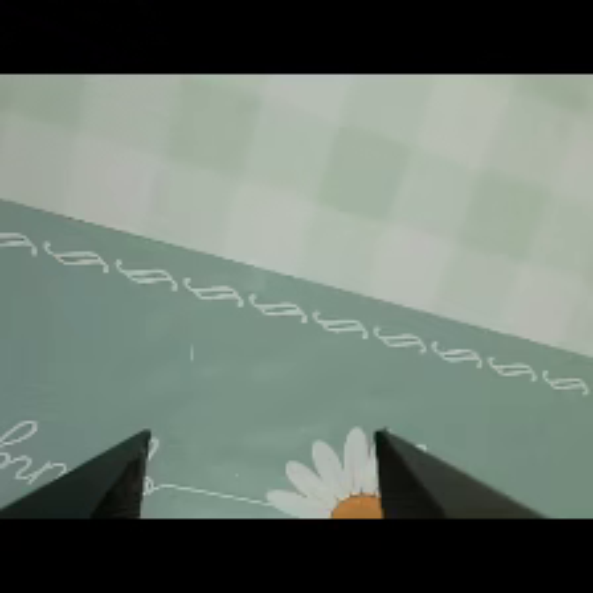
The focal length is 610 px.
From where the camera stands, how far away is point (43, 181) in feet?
0.977

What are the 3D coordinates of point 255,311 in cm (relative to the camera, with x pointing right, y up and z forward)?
(-0.1, 1.0, 33.0)

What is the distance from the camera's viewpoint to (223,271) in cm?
32.2

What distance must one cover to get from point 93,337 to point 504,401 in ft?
0.793

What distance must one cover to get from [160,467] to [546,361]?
235 millimetres

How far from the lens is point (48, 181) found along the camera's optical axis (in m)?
0.298

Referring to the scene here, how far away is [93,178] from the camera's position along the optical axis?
300 millimetres

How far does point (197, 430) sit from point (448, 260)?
169 millimetres

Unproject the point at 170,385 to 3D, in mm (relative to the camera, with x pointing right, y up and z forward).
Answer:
(-48, -31, 337)

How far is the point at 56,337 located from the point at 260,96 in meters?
0.162

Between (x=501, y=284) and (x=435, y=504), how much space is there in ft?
0.738

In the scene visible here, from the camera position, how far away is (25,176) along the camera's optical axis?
11.65 inches

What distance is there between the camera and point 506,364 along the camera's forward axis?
1.171ft

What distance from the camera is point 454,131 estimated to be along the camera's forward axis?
1.034 ft

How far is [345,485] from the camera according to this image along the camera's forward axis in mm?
366

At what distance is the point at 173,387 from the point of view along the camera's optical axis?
33.7cm

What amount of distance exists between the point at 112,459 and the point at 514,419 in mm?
283

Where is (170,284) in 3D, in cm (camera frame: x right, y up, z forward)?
(-4.6, 2.4, 32.1)
